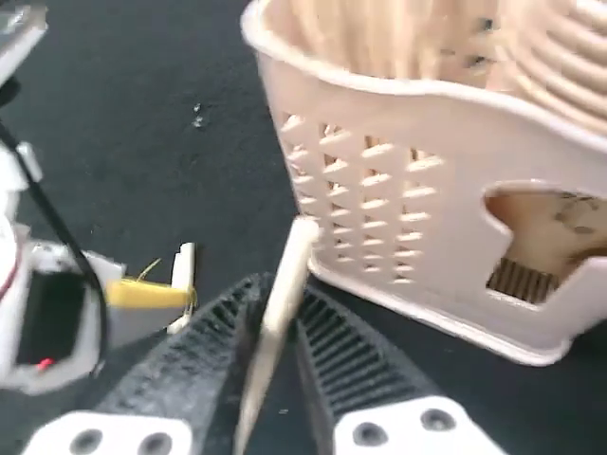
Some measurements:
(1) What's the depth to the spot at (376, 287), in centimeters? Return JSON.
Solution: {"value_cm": 24.0}
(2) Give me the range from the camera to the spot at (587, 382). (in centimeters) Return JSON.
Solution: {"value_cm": 20.6}
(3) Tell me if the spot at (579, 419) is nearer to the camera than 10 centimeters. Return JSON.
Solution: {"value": false}
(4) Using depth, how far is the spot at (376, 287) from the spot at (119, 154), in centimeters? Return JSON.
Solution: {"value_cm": 21.5}
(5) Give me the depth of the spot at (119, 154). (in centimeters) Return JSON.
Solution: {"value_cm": 32.4}
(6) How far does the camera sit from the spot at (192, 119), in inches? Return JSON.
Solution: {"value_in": 13.0}
